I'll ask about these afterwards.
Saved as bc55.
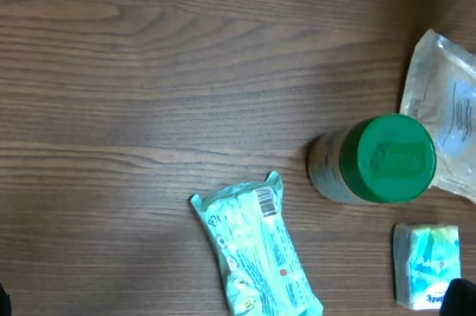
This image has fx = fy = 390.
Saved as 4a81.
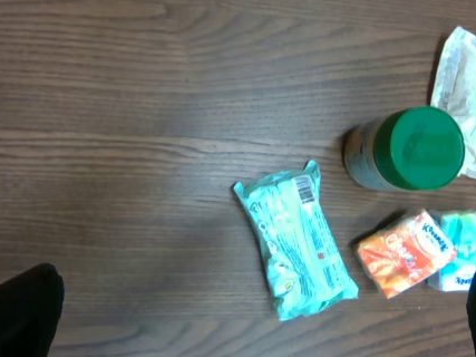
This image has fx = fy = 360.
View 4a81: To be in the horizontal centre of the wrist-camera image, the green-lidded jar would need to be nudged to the left.
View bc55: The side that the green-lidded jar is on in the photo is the right.
